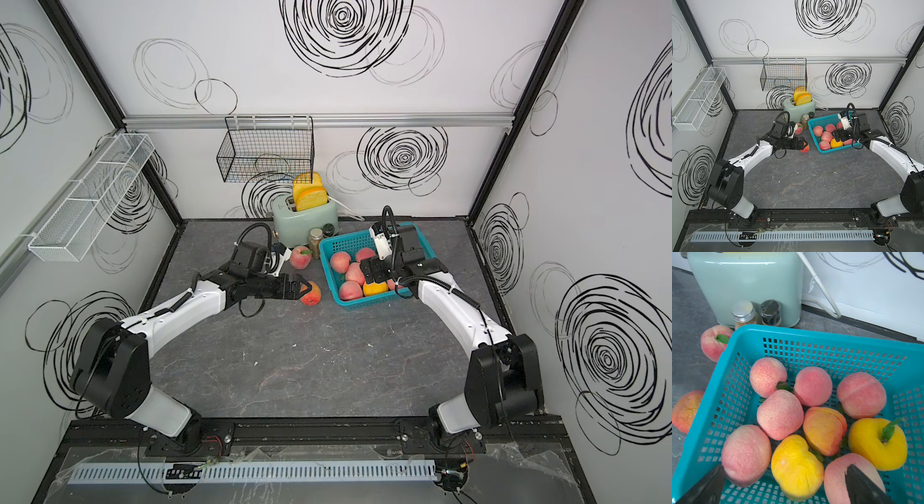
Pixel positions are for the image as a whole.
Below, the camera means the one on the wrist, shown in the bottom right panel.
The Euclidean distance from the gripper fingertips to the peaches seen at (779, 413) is 124mm.
